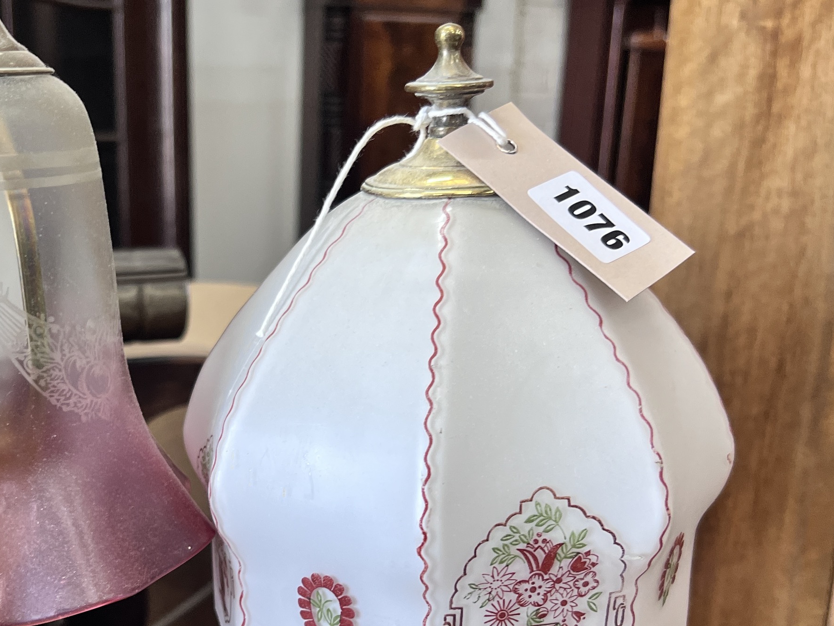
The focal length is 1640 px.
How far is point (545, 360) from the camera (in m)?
0.502
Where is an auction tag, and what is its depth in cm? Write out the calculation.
Pixel: (570, 203)
Endpoints: (462, 128), (664, 274)
Size in pixels = sqrt((664 - 462)**2 + (274 - 128)**2) = 249 px
True size ~ 8.1 cm
Distance from the camera = focal length * true size / size in pixels = 1640 * 8.1 / 249 = 53.3 cm
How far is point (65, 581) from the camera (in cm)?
48.5
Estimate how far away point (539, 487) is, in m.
0.493
